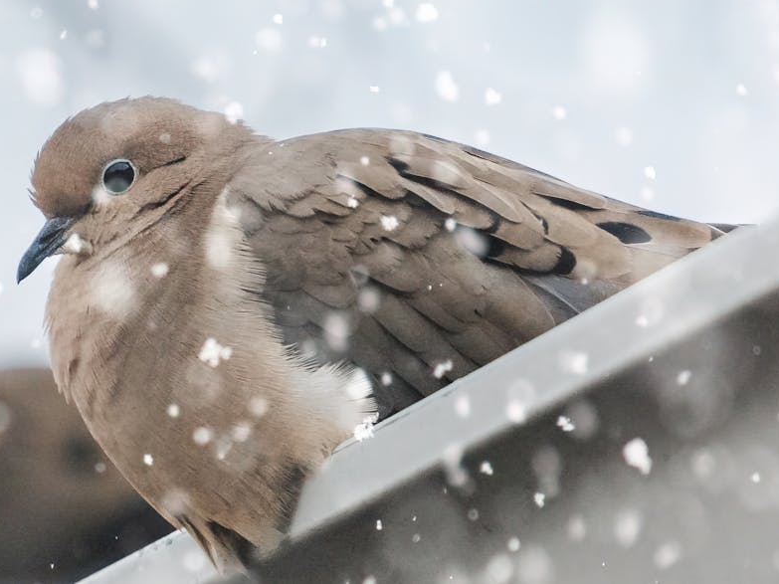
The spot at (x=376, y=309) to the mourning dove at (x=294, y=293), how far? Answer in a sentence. Between the spot at (x=376, y=309) and the mourning dove at (x=294, y=293), the distance is 2.2 centimetres.
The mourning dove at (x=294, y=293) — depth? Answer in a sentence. The mourning dove at (x=294, y=293) lies at roughly 48.7 centimetres from the camera.
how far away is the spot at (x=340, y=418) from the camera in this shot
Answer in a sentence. From where the picture was taken, the spot at (x=340, y=418) is about 46.8 centimetres away.
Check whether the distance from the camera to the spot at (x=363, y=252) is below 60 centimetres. yes
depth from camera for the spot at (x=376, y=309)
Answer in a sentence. The camera is separated from the spot at (x=376, y=309) by 48.6 centimetres.
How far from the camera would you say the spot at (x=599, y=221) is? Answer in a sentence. The camera is separated from the spot at (x=599, y=221) by 50.3 centimetres.
